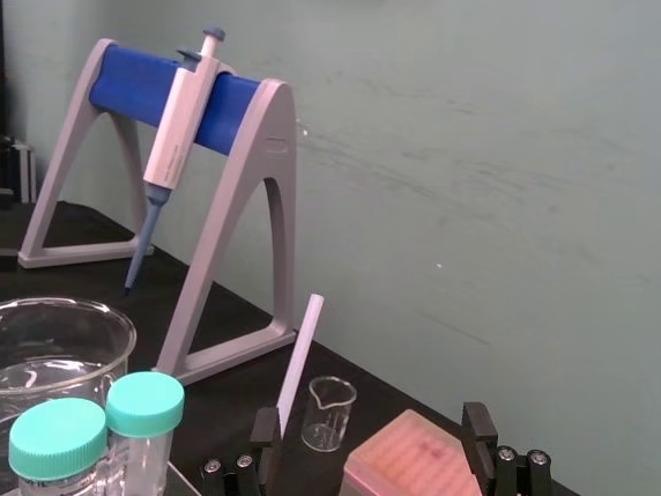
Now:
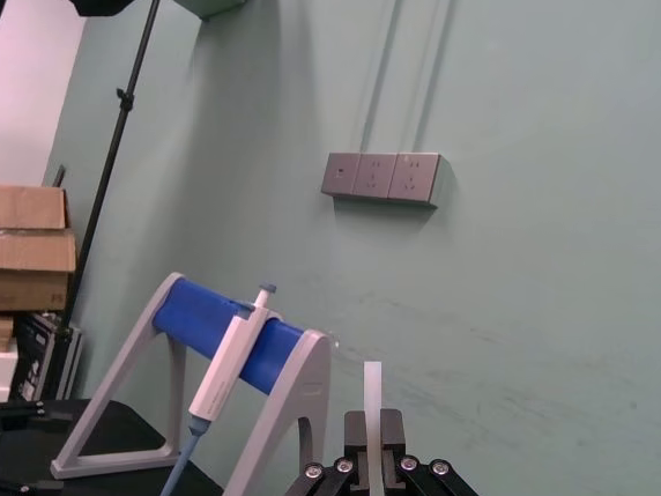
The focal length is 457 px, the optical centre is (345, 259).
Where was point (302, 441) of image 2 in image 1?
[271, 205]
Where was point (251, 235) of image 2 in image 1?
[197, 14]
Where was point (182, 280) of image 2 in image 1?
[113, 46]
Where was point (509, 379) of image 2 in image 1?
[486, 153]
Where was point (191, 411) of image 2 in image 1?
[146, 179]
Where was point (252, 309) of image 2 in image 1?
[198, 58]
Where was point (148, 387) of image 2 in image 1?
[115, 200]
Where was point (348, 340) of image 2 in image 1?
[317, 127]
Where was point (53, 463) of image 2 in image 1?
[19, 254]
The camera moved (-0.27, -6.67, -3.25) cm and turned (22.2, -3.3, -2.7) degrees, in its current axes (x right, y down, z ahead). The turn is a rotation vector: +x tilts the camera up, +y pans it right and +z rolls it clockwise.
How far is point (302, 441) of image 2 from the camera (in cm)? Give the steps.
Match in image 1: (271, 205)
Lens distortion: small
Without the rotation = (271, 205) rotated by (-22.2, 3.3, 2.7) degrees = (295, 382)
Parallax in y = 382 − 441 = -59 px
Pixels from centre = 382 − 259 = 123 px
Depth = (focal length × move down − pixels from centre × move ahead) ÷ parallax = (457 × (-6.67) − 123 × (-3.25)) ÷ (-59) = (-3048.19 − (-399.75)) ÷ (-59) = -2648.44 ÷ (-59) = 44.9 cm
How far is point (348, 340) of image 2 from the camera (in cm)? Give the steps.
Match in image 1: (317, 127)
Lens distortion: small
Without the rotation = (317, 127) rotated by (-22.2, 3.3, 2.7) degrees = (346, 307)
Parallax in y = 307 − 340 = -33 px
Pixels from centre = 307 − 259 = 48 px
Depth = (focal length × move down − pixels from centre × move ahead) ÷ parallax = (457 × (-6.67) − 48 × (-3.25)) ÷ (-33) = (-3048.19 − (-156)) ÷ (-33) = -2892.19 ÷ (-33) = 87.6 cm
